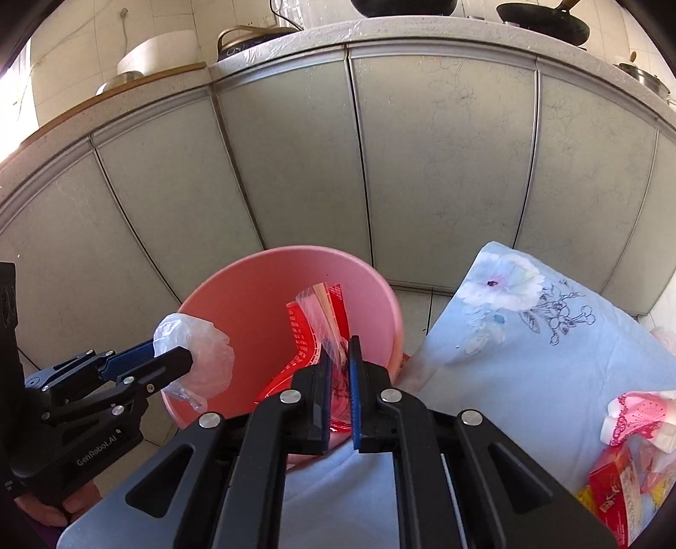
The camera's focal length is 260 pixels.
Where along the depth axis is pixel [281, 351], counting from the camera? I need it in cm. Approximately 36.3 cm.
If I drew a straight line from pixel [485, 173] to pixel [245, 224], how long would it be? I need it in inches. Around 27.2 in.
